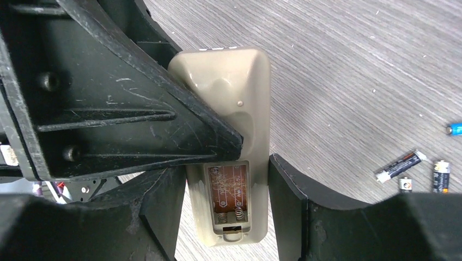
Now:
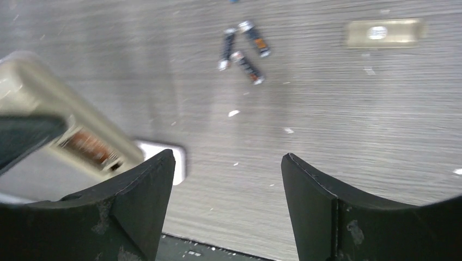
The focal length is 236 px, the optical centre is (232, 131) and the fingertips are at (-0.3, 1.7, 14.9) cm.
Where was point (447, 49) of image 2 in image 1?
out of view
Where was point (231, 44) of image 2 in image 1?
[409, 167]
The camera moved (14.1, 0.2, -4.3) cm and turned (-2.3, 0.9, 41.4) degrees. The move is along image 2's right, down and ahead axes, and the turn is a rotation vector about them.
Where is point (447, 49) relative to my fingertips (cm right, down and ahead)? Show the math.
Same point in image 1: out of view, so can't triangulate
Depth ≈ 19.8 cm
Right of the camera ≈ 18.2 cm
Down from the camera ≈ -6.9 cm
Offset = (right, down, depth) - fingertips = (18.2, -6.9, 19.8) - (-0.3, 1.7, 14.9) = (18.5, -8.6, 4.9) cm
Would closing now pinch that exact spot? no
